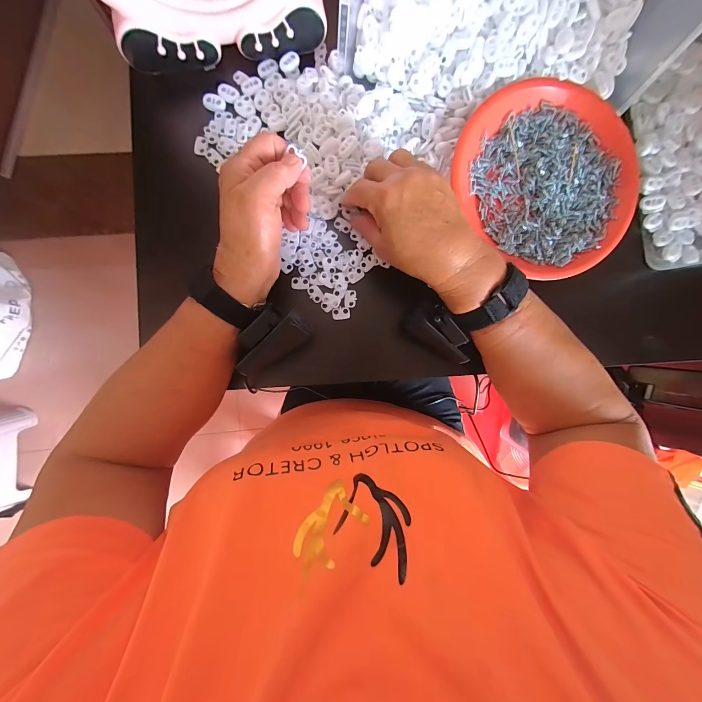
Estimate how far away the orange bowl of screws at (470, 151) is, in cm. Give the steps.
Opposite edges: (545, 77), (545, 281)
Physical span ≈ 21.5 cm
Span in pixels = 281 - 77 = 204 px
Focal length ≈ 300 px
Distance from the camera = focal length · physical span / span in pixels = 300 · 21.5 / 204 = 31.6 cm
